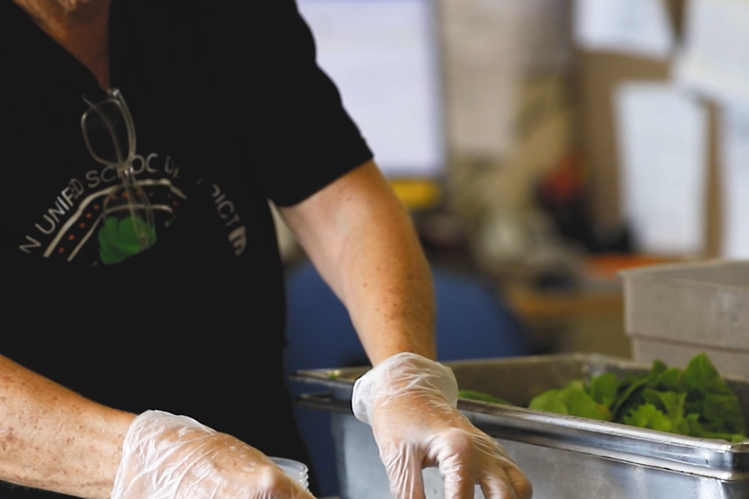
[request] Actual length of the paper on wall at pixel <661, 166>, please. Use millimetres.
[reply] Looks like 301mm.
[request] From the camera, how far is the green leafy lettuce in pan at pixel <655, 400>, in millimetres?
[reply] Approximately 1498mm.
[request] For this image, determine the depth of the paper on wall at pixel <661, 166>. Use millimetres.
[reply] It's 3477mm away.
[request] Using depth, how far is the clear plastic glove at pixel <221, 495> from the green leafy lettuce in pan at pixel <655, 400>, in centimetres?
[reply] Roughly 35.6cm in a straight line.
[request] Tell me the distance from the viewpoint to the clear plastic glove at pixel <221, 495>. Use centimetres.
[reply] I'd say 132.9cm.
